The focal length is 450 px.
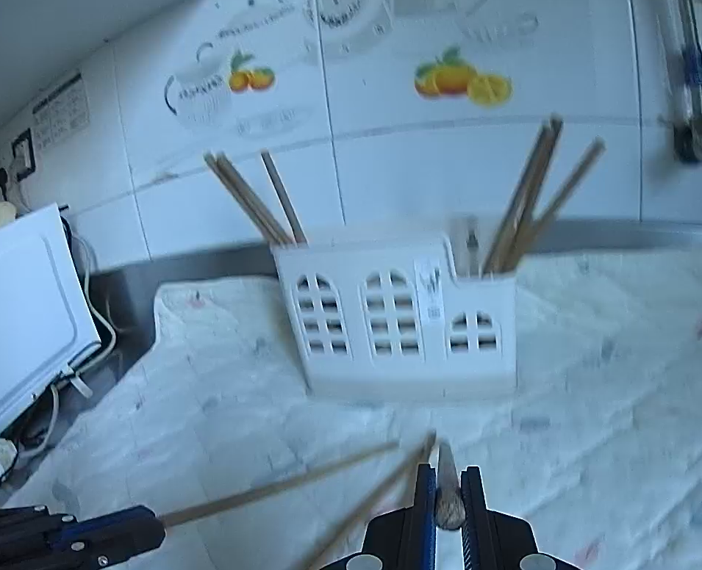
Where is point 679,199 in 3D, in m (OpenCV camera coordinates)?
(0.338, -0.108, 0.384)

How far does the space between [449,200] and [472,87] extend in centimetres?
12.8

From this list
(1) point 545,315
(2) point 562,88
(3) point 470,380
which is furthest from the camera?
(1) point 545,315

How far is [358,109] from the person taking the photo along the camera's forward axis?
47.8 centimetres

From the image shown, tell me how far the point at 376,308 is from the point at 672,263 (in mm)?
305

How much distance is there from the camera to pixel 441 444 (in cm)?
31.1

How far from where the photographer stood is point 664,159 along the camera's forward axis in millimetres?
377

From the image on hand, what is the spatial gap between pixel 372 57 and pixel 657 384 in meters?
0.43

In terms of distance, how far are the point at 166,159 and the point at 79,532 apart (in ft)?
1.72

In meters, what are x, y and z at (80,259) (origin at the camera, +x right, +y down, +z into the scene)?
(-0.474, -0.065, 0.689)

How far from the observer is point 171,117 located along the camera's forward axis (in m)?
0.56

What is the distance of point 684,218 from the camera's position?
38.7 cm

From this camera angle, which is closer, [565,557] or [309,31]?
[565,557]

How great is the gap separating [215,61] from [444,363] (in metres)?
0.46

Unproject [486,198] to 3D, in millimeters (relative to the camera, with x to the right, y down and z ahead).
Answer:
(141, -96, 466)

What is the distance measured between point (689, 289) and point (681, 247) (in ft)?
0.15

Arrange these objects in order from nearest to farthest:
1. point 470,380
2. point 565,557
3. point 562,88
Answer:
point 565,557
point 470,380
point 562,88

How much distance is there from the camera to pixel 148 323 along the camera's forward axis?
0.69 m

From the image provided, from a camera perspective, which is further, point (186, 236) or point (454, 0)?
point (186, 236)

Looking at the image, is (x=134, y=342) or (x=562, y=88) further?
(x=134, y=342)

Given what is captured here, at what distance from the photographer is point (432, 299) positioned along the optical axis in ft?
1.10

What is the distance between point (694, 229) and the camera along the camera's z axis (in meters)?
0.37

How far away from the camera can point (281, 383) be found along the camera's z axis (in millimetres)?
443
